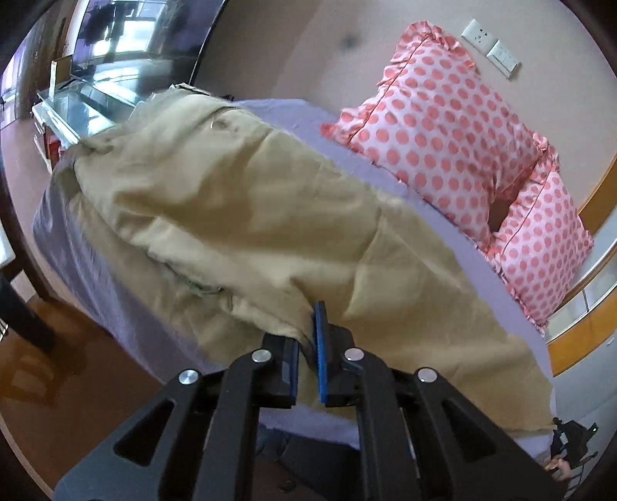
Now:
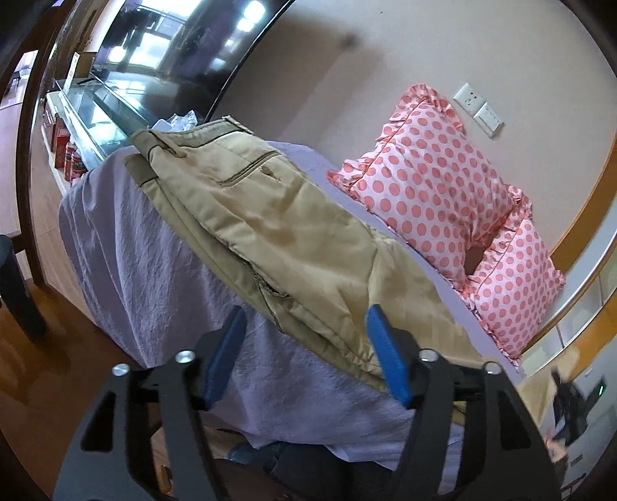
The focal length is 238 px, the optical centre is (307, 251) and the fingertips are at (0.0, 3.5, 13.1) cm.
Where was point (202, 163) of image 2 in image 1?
[133, 150]
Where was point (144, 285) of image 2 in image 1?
[105, 298]
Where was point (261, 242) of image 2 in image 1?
[180, 235]
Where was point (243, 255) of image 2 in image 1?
[157, 257]
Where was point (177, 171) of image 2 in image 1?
[94, 178]
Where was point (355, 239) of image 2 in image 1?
[342, 207]
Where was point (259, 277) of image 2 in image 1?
[182, 276]
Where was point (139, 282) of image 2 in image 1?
[100, 295]
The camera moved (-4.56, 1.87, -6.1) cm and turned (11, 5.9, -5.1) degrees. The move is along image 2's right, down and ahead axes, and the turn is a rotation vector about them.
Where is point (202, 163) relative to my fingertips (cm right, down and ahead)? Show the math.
Match in image 1: (133, 150)
Lens distortion: too large to triangulate
Depth ≈ 19.4 cm
Right of the camera ≈ -9.8 cm
Down from the camera ≈ -8.2 cm
Offset = (right, down, depth) - fingertips = (-9.8, -8.2, 19.4) - (0.0, 3.5, 13.1) = (-9.8, -11.7, 6.3) cm
Would closing now pinch that exact spot? no
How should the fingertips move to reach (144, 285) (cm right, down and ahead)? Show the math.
Match in image 1: (105, 298)
Lens distortion: too large to triangulate
Depth ≈ 18.3 cm
Right of the camera ≈ -15.3 cm
Down from the camera ≈ 3.2 cm
Offset = (right, down, depth) - fingertips = (-15.3, 3.2, 18.3) - (0.0, 3.5, 13.1) = (-15.3, -0.3, 5.2) cm
Would closing now pinch that exact spot? no
